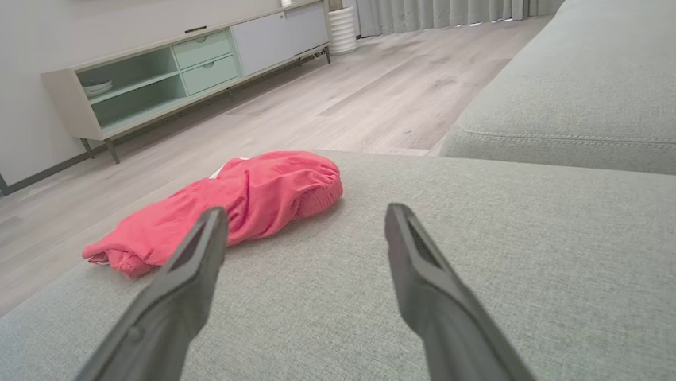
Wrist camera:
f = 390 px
Q: Estimate how far the point at column 60, row 230 lies from the point at column 12, row 245 in the physical scene.
A: 0.19 m
Q: depth from camera for the point at column 368, row 227
A: 0.33 m
Q: Depth to the point at column 9, row 184, please.
A: 1.80 m
Q: Depth to the point at column 12, row 245, please.
A: 1.33 m
Q: Please compute the straight-line distance between the point at column 368, row 227 and the point at column 123, row 154.
A: 2.11 m
Q: Depth estimate for the point at column 60, row 230, please.
A: 1.36 m
